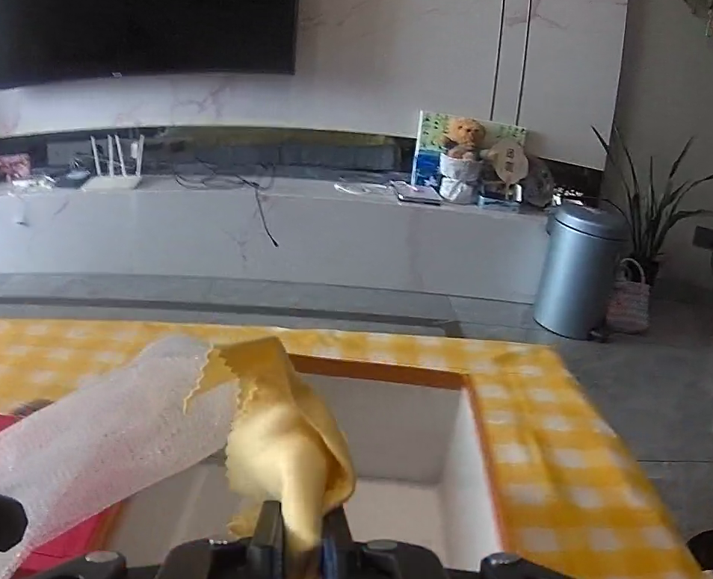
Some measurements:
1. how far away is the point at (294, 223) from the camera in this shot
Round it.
1.8m
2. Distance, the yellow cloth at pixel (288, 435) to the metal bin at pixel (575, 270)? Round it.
1.7m
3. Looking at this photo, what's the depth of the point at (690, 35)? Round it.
1.8m
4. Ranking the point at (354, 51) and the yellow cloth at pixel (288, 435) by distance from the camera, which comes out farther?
the point at (354, 51)
